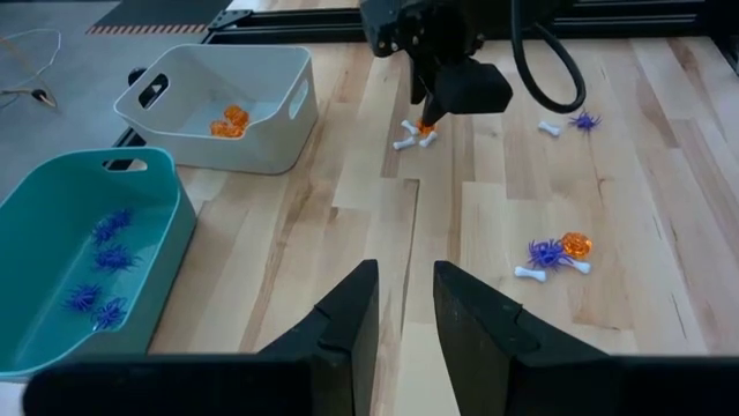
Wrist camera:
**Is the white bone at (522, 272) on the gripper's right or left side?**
From what I can see, right.

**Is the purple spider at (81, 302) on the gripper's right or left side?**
From what I can see, left.

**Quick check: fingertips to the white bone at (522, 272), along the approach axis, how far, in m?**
Around 0.184 meters forward.

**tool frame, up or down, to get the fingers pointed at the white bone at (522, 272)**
It's down.

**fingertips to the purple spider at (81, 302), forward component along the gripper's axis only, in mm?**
195 millimeters from the fingertips.

